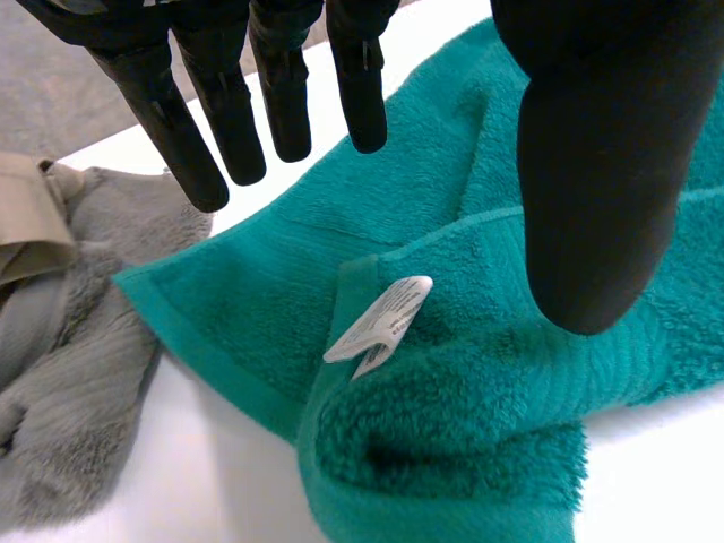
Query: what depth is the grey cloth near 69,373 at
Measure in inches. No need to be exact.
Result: 6
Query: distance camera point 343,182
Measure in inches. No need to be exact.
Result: 10
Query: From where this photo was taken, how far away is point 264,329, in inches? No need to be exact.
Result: 8
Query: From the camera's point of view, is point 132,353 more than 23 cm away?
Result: no
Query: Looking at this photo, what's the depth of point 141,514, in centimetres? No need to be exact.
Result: 15
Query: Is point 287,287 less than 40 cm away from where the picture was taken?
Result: yes
